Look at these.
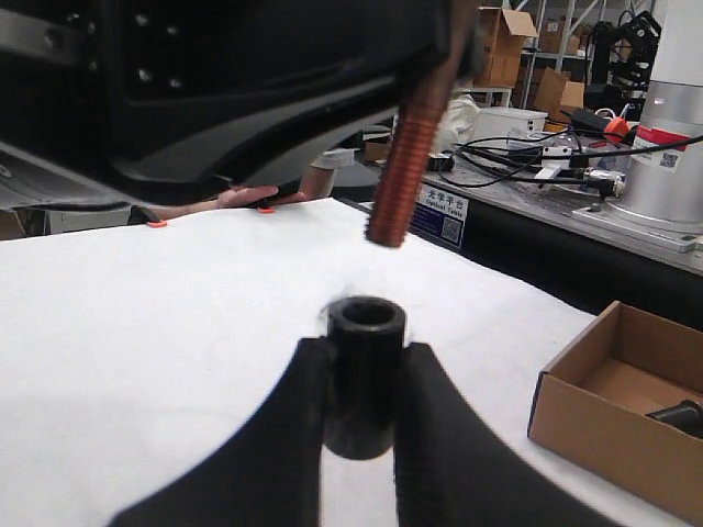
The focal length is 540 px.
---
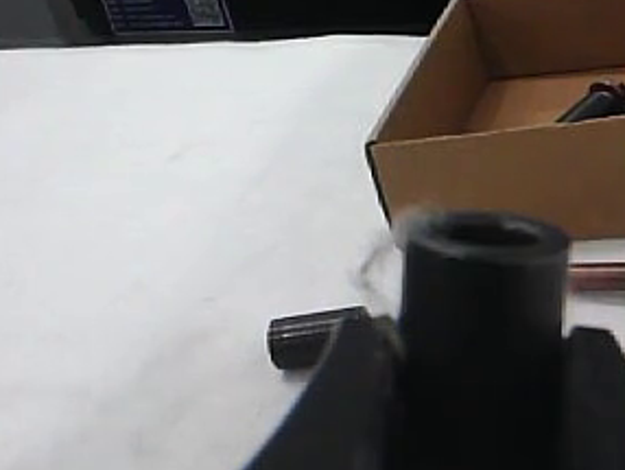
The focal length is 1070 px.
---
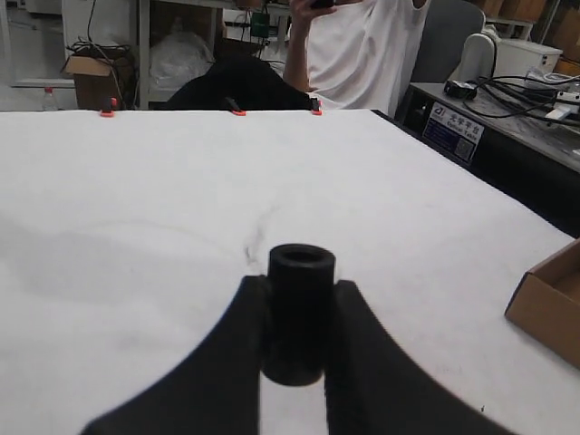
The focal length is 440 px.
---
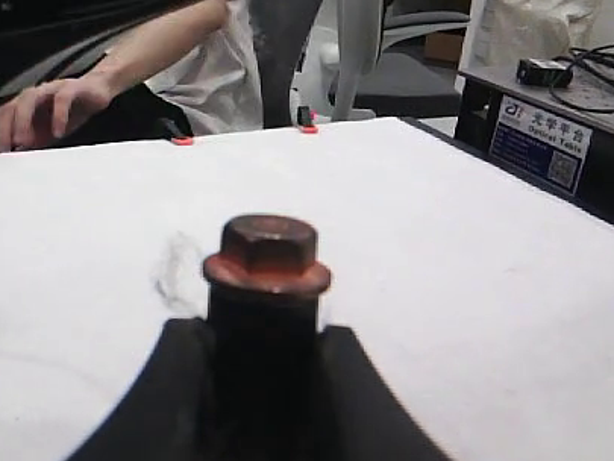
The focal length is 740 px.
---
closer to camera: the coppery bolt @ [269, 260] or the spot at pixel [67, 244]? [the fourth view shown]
The coppery bolt @ [269, 260].

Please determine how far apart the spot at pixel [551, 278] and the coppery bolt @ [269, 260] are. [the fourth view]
452mm.

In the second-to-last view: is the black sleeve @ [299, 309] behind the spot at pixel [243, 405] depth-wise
Yep.

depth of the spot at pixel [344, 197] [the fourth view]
618mm.

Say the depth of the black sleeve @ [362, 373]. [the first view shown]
108mm.

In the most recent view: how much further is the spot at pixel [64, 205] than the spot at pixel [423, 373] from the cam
148mm.

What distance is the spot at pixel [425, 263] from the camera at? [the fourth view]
528mm.

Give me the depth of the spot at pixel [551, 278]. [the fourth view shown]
527mm.

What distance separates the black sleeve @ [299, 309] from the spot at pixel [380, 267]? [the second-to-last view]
312mm.

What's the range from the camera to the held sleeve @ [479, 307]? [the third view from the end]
106mm.

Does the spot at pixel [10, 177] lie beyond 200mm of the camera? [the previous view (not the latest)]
Yep.

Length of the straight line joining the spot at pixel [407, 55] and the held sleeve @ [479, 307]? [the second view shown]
483mm.

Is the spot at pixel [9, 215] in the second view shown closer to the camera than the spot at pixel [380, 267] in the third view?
Nope.

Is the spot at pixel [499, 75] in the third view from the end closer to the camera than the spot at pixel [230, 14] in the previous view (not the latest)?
Yep.

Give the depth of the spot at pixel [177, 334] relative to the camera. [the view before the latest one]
307mm.

